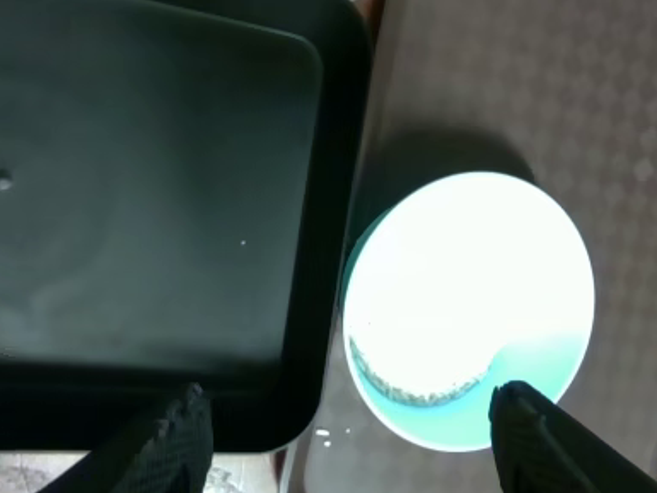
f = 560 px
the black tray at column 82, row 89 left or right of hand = Left.
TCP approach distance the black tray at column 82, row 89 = 6.1 inches.
